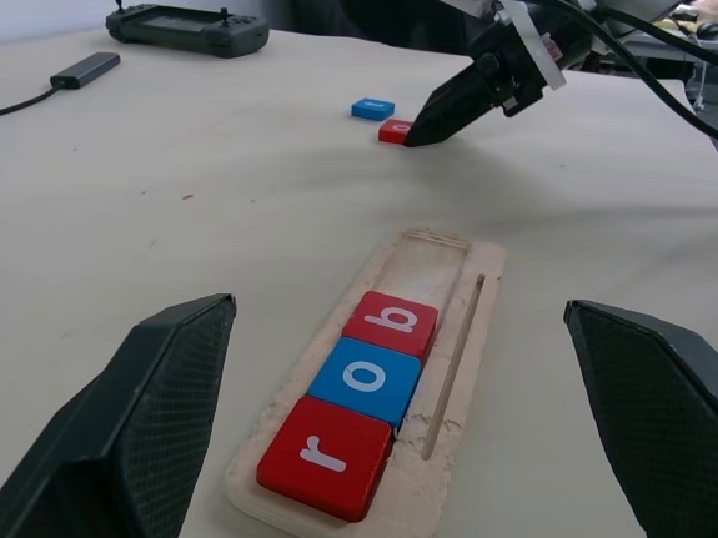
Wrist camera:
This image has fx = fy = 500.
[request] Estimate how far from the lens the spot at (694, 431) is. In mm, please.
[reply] about 64mm
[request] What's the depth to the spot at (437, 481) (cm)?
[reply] about 13.8cm
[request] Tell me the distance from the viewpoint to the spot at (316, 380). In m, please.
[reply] about 0.165m
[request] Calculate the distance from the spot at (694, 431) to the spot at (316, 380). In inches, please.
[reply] about 4.6in
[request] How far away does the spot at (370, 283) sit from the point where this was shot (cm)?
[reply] about 22.4cm
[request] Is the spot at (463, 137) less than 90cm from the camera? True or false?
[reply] true
